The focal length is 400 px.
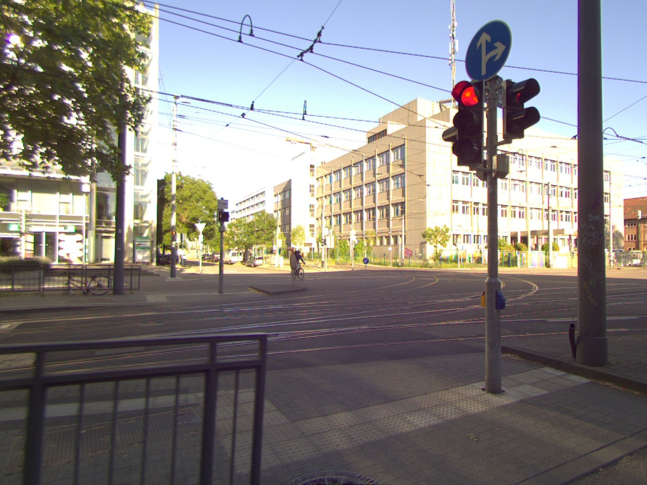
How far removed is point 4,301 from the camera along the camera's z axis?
1140cm

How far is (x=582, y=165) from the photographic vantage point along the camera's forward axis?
15.5 feet

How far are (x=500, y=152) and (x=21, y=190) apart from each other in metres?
39.9

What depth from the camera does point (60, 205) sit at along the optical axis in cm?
3510

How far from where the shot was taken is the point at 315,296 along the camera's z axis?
13.2m

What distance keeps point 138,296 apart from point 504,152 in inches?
478

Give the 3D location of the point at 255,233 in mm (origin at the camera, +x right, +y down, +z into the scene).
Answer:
(-8794, -1160, 53087)

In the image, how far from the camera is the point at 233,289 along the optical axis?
51.6ft

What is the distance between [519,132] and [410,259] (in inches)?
1986

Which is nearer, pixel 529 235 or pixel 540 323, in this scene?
pixel 540 323

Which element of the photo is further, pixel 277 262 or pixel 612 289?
pixel 277 262

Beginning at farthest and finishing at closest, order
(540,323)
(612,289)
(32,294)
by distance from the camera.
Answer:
(612,289), (32,294), (540,323)

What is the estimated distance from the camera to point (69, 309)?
34.5 ft

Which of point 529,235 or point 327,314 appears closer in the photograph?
point 327,314

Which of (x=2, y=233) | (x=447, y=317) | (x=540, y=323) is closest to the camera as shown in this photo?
(x=540, y=323)

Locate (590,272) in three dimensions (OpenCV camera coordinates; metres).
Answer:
(3.24, 0.35, 4.63)

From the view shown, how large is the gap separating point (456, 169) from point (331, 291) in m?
54.9

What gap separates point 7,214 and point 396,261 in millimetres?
40537

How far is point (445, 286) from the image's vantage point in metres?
17.0

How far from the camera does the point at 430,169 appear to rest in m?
61.1

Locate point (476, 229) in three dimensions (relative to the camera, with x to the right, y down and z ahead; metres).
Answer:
(25.67, -2.06, 65.21)

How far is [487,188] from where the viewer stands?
161 inches

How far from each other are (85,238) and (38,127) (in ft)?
89.6
